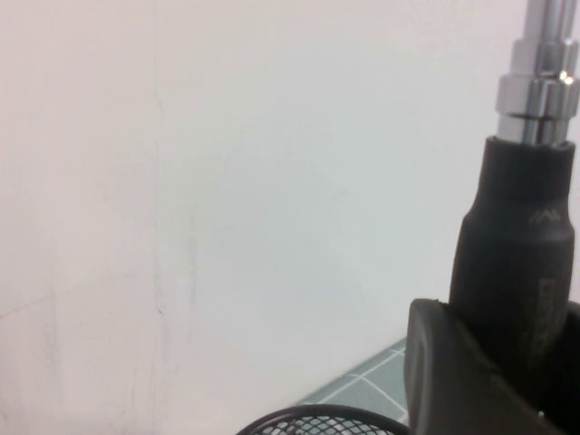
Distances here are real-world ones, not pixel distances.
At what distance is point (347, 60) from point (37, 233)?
7.74 inches

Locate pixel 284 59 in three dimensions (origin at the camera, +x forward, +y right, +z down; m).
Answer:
(0.300, -0.001, -0.093)

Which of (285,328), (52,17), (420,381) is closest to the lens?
(420,381)

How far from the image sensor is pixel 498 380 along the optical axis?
78 millimetres

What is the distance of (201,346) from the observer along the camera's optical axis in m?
0.332

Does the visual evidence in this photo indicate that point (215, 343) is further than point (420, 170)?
No

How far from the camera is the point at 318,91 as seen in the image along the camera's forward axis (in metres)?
0.322

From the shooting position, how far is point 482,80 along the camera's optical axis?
41.9 cm

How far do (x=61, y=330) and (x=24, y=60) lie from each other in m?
0.126

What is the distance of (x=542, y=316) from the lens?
9.9 cm

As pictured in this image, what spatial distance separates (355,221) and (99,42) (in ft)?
0.682

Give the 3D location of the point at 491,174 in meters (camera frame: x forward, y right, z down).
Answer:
(0.100, 0.037, -0.010)

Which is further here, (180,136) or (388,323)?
(388,323)

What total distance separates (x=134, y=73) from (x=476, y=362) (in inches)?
8.49

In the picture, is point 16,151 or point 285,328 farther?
point 285,328

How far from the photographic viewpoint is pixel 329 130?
338mm

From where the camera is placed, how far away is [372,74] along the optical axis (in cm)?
34.5

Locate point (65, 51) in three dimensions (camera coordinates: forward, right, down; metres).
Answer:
(0.232, -0.092, -0.075)

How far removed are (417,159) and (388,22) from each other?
105mm

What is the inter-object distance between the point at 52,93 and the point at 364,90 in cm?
18.7

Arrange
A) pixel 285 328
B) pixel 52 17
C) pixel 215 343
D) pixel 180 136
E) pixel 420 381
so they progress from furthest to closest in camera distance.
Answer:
pixel 285 328
pixel 215 343
pixel 180 136
pixel 52 17
pixel 420 381

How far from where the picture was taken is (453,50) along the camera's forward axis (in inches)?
15.19

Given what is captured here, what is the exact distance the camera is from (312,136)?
0.330 metres
